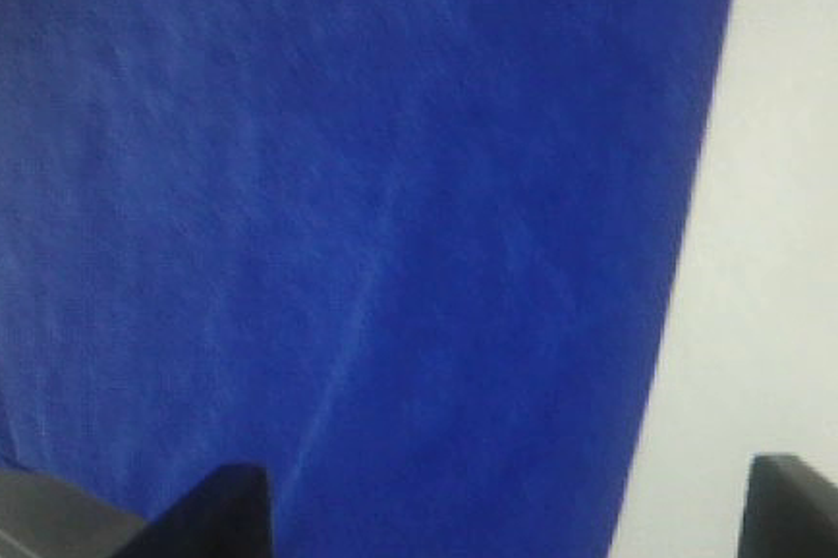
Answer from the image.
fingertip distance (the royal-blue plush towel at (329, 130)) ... 8.9 inches
